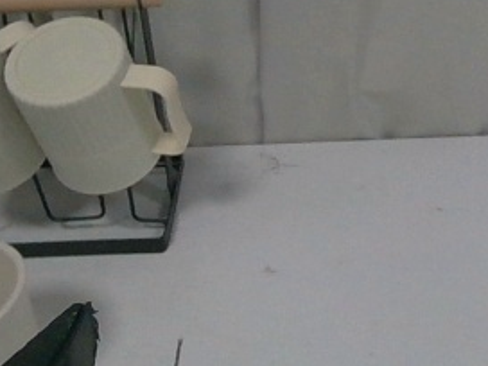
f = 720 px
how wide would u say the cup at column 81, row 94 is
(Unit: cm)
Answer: 8.6 centimeters
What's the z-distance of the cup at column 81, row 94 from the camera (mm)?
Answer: 417 millimeters
